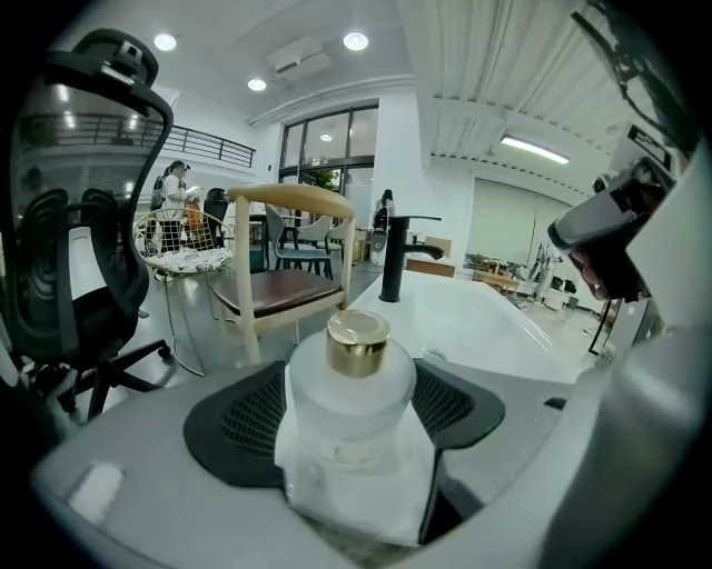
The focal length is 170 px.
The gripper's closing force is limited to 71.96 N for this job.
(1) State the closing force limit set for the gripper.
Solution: 71.96 N
(2) Along the viewing direction, how far away is the spot at pixel (435, 263) in inches? Roughly is fine. Leave out the unit.
Solution: 50
(3) At what distance from the camera does the faucet seen at (392, 259) appear in inches? Roughly is fine. Leave out the unit.
Solution: 13
(4) Which is the far one, the spot at pixel (248, 270) or the spot at pixel (497, 273)?
Solution: spot at pixel (497, 273)
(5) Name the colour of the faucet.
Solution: The faucet is black.
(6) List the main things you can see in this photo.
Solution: Bottle with a gold cap, faucet, white basin, office chair, wooden chair, wire chair, people, windows, ceiling lights
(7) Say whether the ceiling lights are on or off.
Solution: The ceiling lights are on.
